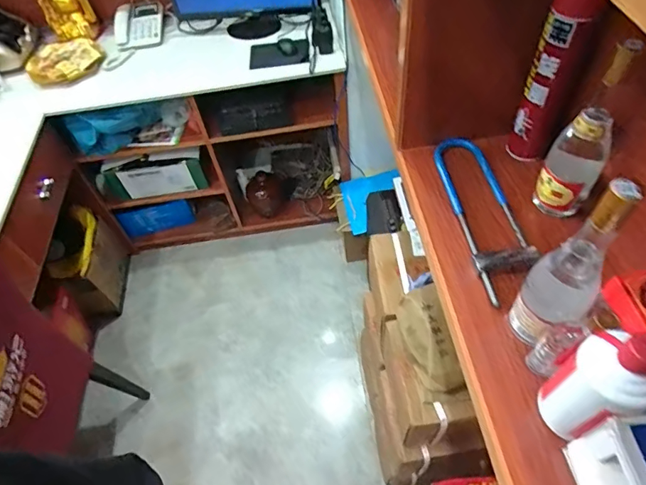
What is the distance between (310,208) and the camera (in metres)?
2.048

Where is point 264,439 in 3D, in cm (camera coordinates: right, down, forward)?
(-20.3, 68.5, 155.1)

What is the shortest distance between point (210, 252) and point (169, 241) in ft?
0.692

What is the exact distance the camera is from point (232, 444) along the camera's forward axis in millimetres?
1539

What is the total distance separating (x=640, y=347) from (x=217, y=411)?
1.454m

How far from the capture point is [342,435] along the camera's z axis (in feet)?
4.984

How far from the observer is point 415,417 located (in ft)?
2.877

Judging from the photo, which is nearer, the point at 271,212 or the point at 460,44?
the point at 460,44

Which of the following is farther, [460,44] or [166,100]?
[166,100]

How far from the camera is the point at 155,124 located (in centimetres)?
160.8

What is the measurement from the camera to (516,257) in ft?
2.141

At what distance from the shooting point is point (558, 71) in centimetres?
64.7

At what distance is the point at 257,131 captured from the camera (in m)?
1.600

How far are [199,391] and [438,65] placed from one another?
1.381 metres

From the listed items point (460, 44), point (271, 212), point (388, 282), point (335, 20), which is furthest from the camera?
point (271, 212)

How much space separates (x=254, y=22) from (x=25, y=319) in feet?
3.873

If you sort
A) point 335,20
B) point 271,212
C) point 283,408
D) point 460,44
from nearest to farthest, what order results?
1. point 460,44
2. point 335,20
3. point 283,408
4. point 271,212

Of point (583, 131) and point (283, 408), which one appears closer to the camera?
point (583, 131)

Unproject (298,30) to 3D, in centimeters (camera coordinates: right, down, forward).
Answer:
(-8.6, -73.5, 154.3)

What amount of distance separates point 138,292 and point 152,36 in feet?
3.358

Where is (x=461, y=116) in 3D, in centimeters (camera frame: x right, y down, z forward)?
(24.1, -21.8, 77.5)

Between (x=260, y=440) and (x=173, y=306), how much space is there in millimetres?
657

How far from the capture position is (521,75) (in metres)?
0.724
